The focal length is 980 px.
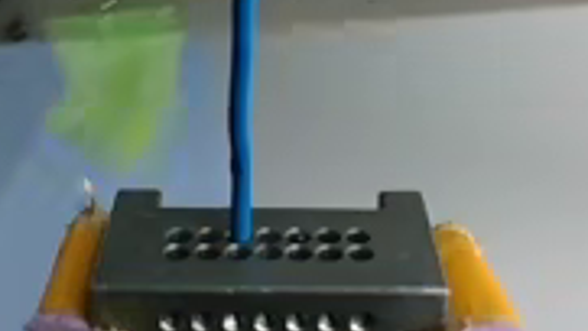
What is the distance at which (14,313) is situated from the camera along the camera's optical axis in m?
0.79

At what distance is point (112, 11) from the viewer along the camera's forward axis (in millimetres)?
499

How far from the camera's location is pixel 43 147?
0.67 m

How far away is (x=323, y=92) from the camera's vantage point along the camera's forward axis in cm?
95.2

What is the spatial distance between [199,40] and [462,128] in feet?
1.53

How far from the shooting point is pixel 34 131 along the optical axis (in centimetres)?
66.7

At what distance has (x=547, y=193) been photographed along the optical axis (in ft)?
3.02

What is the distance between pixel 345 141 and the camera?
3.103ft

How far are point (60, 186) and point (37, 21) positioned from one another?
0.709 ft

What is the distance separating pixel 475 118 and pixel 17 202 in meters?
0.44

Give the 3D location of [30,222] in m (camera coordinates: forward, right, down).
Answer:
(0.721, -0.195, 0.042)

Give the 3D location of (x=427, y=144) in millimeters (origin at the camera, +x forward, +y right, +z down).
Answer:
(936, 127, -20)

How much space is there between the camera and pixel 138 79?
541 millimetres

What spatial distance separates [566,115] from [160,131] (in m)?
0.48

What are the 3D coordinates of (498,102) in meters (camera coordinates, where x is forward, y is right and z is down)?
(0.923, 0.192, -0.060)

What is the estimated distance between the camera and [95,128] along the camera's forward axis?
561mm
